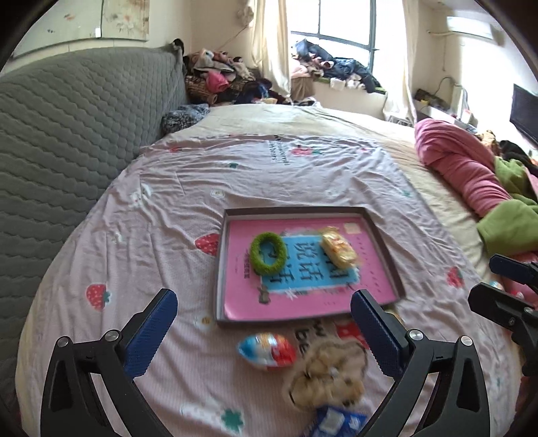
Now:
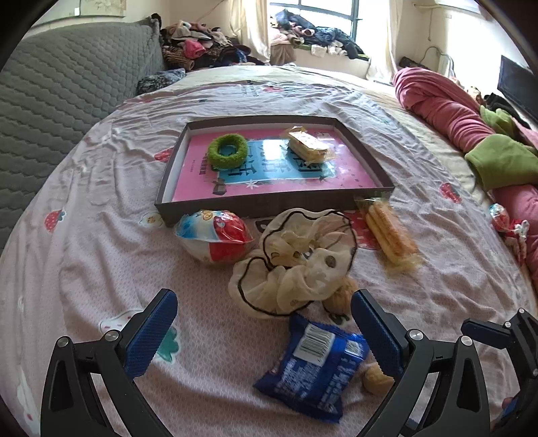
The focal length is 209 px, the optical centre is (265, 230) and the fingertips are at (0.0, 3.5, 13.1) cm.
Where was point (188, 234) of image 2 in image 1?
[251, 356]
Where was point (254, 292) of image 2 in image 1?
[299, 399]
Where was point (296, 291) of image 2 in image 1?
[325, 399]
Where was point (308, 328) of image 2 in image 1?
[328, 412]
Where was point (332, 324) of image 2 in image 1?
[343, 407]
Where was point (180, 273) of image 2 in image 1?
[240, 374]
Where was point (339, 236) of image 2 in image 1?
[356, 360]
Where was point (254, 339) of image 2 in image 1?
[293, 418]
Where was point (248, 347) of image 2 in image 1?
[290, 423]
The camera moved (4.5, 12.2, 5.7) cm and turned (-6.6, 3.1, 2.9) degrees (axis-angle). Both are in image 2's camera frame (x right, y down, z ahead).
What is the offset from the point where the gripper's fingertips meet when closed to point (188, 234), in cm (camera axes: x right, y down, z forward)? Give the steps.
Same point in image 1: (251, 356)
Lens distortion: too large to triangulate
Estimated depth ~ 17.4 cm
Right of the camera ~ -6.7 cm
Down from the camera ~ 0.4 cm
From the fingertips = (right, down, depth) - fingertips = (-6.7, 0.4, 17.4) - (0.0, 3.5, 13.1) = (-6.7, -3.1, 4.3) cm
Between the fingers? no
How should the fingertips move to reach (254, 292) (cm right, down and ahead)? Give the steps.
Same point in image 1: (299, 399)
Lens distortion: too large to triangulate
Estimated depth ~ 14.0 cm
Right of the camera ~ -0.8 cm
Down from the camera ~ 4.3 cm
From the fingertips = (right, down, depth) - fingertips = (-0.8, 4.3, 14.0) - (0.0, 3.5, 13.1) = (-0.8, 0.8, 0.9) cm
Between the fingers? maybe
